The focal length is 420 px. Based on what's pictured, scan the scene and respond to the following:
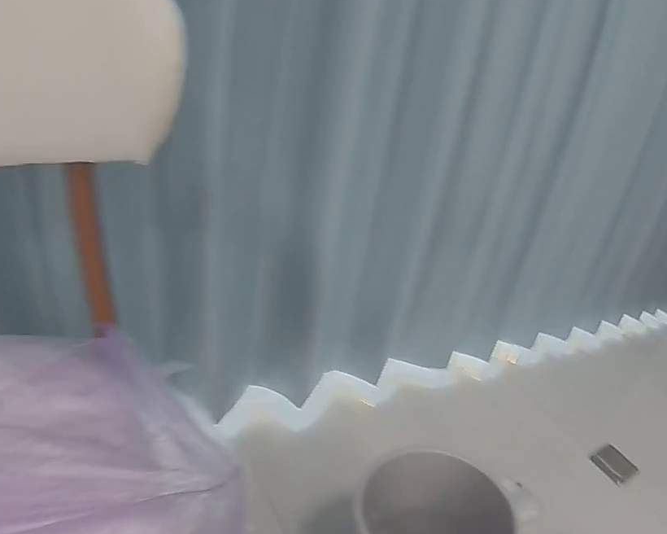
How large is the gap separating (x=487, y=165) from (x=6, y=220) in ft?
2.817

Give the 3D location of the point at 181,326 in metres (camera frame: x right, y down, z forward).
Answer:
(-0.271, 0.100, 0.729)

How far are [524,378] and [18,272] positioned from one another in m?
1.244

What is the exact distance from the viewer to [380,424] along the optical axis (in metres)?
0.919

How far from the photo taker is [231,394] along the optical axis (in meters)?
0.821

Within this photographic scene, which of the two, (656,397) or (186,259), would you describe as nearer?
(186,259)

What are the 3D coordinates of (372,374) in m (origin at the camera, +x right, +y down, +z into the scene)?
(0.095, 0.257, 0.998)

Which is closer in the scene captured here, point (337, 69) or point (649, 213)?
point (337, 69)

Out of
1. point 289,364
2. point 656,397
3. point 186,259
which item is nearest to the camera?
point 186,259

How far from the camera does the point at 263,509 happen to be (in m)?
0.680

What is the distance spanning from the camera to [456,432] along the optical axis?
0.917m

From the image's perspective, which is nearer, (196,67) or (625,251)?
(196,67)

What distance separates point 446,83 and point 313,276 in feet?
1.370

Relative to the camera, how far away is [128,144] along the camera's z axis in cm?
30.1

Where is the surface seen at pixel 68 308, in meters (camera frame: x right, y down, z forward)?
(-0.411, 0.049, 0.596)

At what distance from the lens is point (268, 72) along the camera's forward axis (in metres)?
0.612

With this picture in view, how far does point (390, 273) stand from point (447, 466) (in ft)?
1.399

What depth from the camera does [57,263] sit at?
56.8 cm

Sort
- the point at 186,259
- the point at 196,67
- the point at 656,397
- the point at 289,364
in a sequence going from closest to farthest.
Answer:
1. the point at 196,67
2. the point at 186,259
3. the point at 289,364
4. the point at 656,397

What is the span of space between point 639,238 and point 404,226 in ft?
3.163

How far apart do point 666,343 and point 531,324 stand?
885mm

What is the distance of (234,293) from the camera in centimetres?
73.2

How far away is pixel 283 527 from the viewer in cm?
64.8
